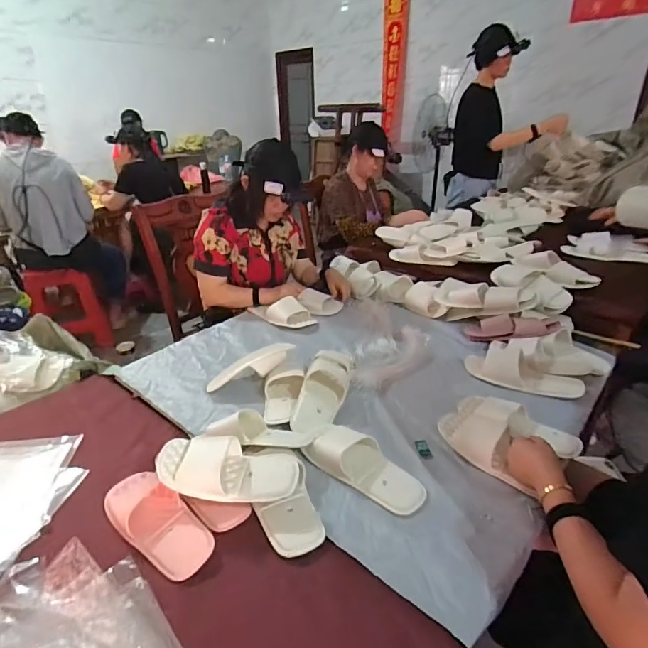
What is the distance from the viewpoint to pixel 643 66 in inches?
81.99

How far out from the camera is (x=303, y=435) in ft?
2.626

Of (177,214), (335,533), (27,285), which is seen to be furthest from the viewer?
(27,285)

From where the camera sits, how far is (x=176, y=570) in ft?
1.989

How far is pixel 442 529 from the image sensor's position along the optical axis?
0.663m

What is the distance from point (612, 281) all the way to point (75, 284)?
2189 mm

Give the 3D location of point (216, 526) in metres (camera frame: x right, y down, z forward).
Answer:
(-0.168, 0.316, 0.674)

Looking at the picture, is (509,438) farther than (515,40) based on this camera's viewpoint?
No

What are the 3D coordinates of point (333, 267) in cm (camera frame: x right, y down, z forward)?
(3.2, -18.7, 143.0)

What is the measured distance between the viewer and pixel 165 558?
61.8cm

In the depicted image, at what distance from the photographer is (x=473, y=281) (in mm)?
1235

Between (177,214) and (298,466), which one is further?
(177,214)

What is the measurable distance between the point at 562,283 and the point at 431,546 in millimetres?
795

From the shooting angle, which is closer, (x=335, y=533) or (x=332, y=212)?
(x=335, y=533)

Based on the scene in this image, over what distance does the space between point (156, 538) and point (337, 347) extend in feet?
1.982

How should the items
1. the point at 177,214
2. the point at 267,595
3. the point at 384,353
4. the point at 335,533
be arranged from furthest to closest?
1. the point at 177,214
2. the point at 384,353
3. the point at 335,533
4. the point at 267,595

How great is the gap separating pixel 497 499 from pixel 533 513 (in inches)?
2.10

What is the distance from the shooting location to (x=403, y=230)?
1.485 meters

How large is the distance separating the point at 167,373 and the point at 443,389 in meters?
0.652

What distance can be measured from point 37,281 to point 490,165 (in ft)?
7.379

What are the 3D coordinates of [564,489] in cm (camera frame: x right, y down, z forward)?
(34.9, 24.1, 62.5)

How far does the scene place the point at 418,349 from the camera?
1.061 metres

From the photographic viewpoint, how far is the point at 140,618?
20.95 inches
